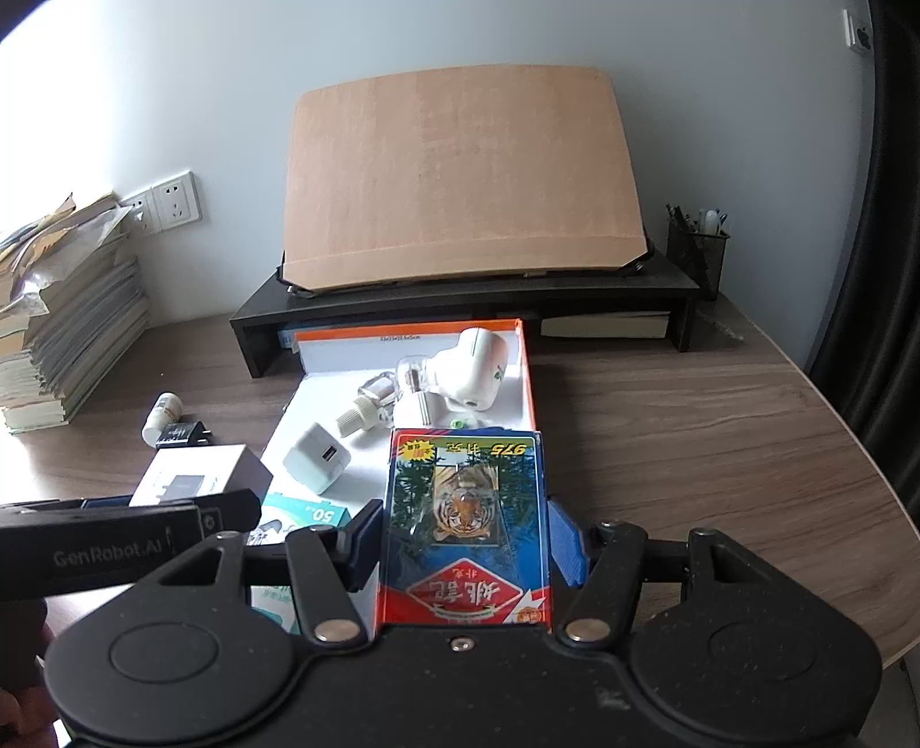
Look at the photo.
### In a left-right flipped copy of this picture, which side would the white charger cube at <317, 461> be on relative to the card pack, left or right?
right

### A robot reported the white charger cube at <317, 461> as the less distant object compared with the card pack. Was that report accurate?
no

### If your gaze crosses the photo side to side and lands on the white charger cube at <317, 461> later than the card pack, which edge is it heading toward, left or right?
left

